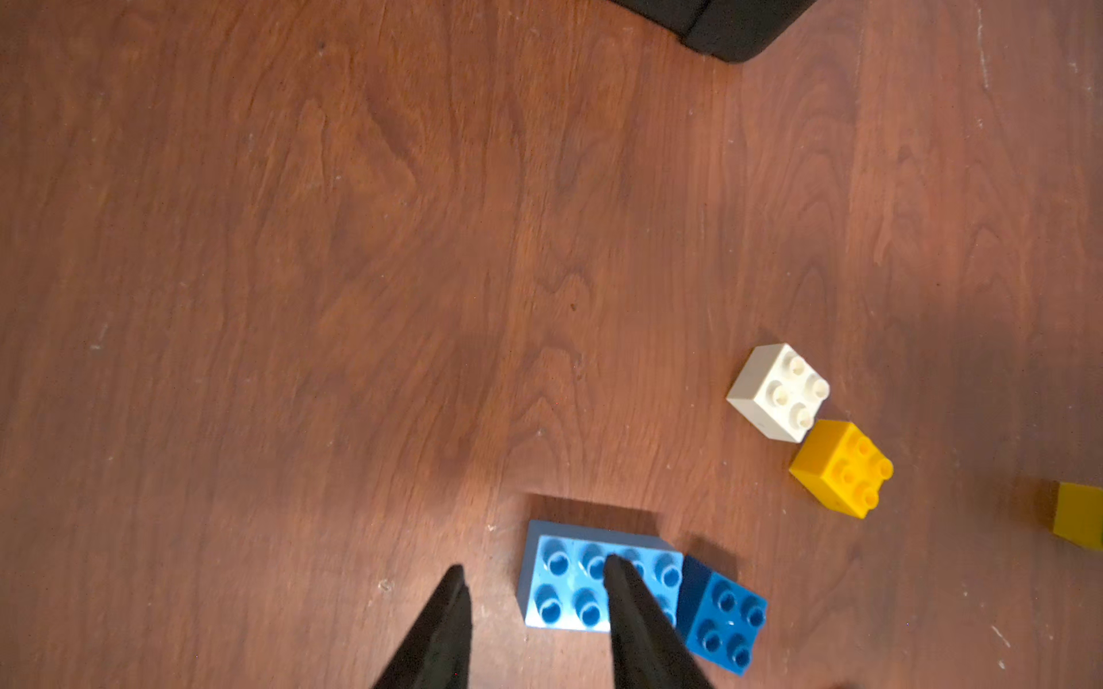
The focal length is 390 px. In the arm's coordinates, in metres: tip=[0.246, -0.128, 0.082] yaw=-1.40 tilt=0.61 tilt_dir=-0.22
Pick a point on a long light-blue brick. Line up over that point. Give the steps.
Long light-blue brick: at (573, 589)
Where the gripper would land: (504, 489)
Offset right in the image ≈ 0.023 m
Offset up in the image ≈ -0.031 m
Image right, in the arm's axes = (cos(yaw), sin(yaw)) = (cos(-1.40), sin(-1.40)) = (0.170, -0.985)
Image up, in the arm's axes = (-sin(yaw), cos(yaw)) = (0.985, 0.170)
Move = offset right × image right + offset up × image up = 0.023 × (0.170, -0.985) + (-0.031) × (0.985, 0.170) = (-0.027, -0.028) m
Goal = tip + move = (0.246, -0.128) + (-0.027, -0.028) = (0.219, -0.156) m
Distance to move = √((-0.027)² + (-0.028)²) = 0.039 m
Lined up to begin with (within 0.02 m)? 0.039 ≥ 0.02, so no
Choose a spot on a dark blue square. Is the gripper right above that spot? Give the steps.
Dark blue square: at (725, 624)
Where the gripper would land: (504, 489)
Offset right in the image ≈ 0.091 m
Offset up in the image ≈ -0.053 m
Image right, in the arm's axes = (cos(yaw), sin(yaw)) = (cos(-1.40), sin(-1.40)) = (0.170, -0.985)
Image up, in the arm's axes = (-sin(yaw), cos(yaw)) = (0.985, 0.170)
Move = offset right × image right + offset up × image up = 0.091 × (0.170, -0.985) + (-0.053) × (0.985, 0.170) = (-0.037, -0.099) m
Goal = tip + move = (0.246, -0.128) + (-0.037, -0.099) = (0.209, -0.227) m
Distance to move = √((-0.037)² + (-0.099)²) = 0.106 m
Lined up (within 0.02 m)? 0.106 ≥ 0.02, so no
